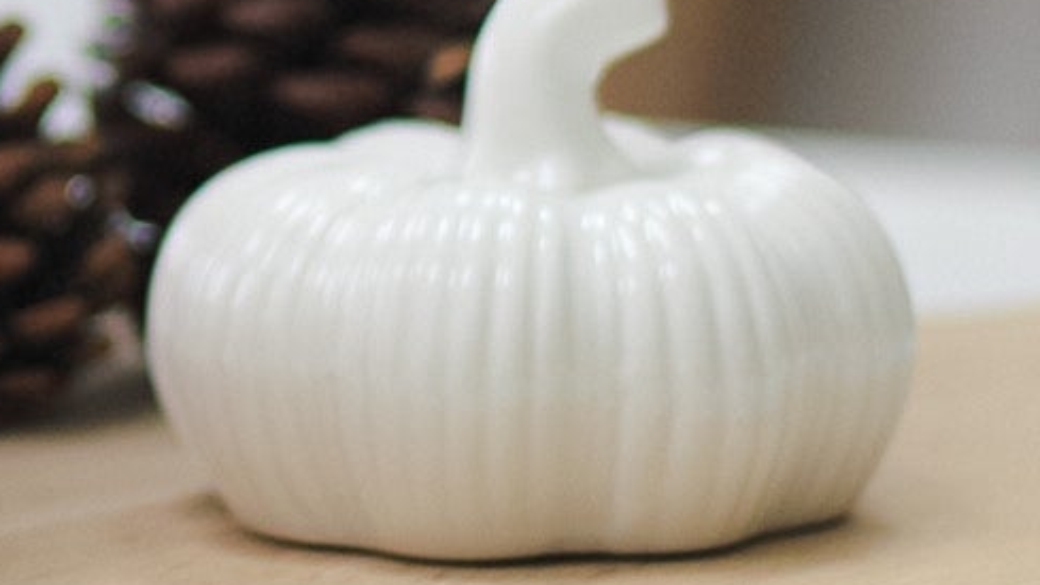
Operator: What's the range from the camera to the white ceramic pumpkin at pixel (532,313), in centimeters? Number only.
Robot: 75.7
